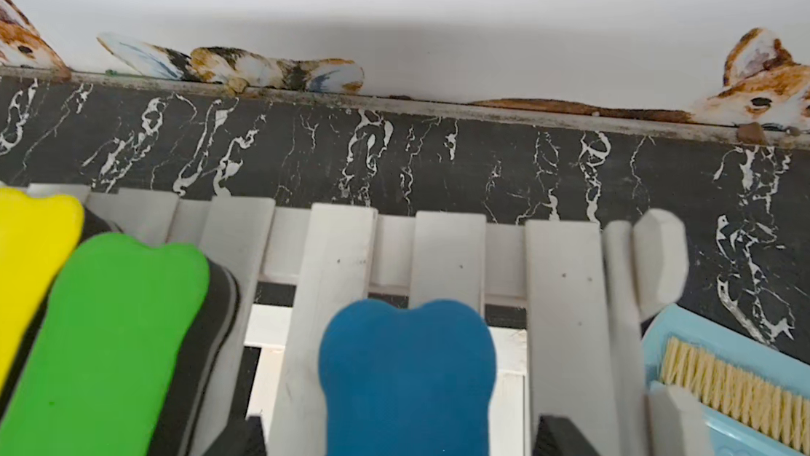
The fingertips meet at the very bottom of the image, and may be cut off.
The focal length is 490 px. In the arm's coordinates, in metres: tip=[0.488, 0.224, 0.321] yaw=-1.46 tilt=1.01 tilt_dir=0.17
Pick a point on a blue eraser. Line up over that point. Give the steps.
Blue eraser: pixel (404, 371)
Spot straight below the gripper: (403, 442)
Error right in the image: about 0.000 m
Error up in the image: about 0.012 m
Image right, in the arm's axes = (cos(yaw), sin(yaw)) = (cos(-1.46), sin(-1.46)) = (0.111, -0.994)
Image up, in the arm's axes = (-sin(yaw), cos(yaw)) = (0.994, 0.111)
Move = error right * image right + error up * image up = 0.000 * (0.111, -0.994) + 0.012 * (0.994, 0.111) = (0.012, 0.001) m
New position = tip + move = (0.488, 0.224) + (0.012, 0.001) = (0.500, 0.225) m
Distance to move = sqrt(0.012^2 + 0.001^2) = 0.012 m
Already lined up (within 0.02 m)? 0.012 < 0.02, so yes
